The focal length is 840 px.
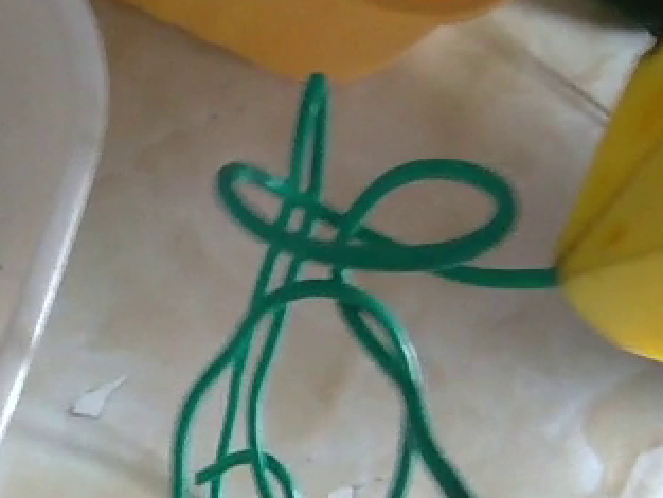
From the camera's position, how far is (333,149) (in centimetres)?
25.4

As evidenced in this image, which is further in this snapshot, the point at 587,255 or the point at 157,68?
the point at 157,68

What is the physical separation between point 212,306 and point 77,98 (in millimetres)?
82

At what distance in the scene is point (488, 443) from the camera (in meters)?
0.249

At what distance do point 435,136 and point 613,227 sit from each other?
16.2 centimetres

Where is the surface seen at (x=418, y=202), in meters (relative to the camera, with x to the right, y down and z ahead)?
(0.026, -0.014, 0.261)

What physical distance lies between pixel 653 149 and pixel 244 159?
0.477 ft

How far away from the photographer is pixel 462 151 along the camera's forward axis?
273 millimetres

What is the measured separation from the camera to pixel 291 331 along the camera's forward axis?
0.234 meters

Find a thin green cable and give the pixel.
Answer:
[327, 251]

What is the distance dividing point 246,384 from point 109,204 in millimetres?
61

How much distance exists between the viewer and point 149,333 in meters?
0.217

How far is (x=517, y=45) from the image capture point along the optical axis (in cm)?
29.4

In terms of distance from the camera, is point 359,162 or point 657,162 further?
point 359,162

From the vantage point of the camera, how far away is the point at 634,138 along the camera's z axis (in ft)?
0.389

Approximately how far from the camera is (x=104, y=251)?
21.8cm

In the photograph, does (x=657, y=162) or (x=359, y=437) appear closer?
(x=657, y=162)

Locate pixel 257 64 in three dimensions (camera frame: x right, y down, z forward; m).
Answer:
(-0.022, -0.053, 0.241)
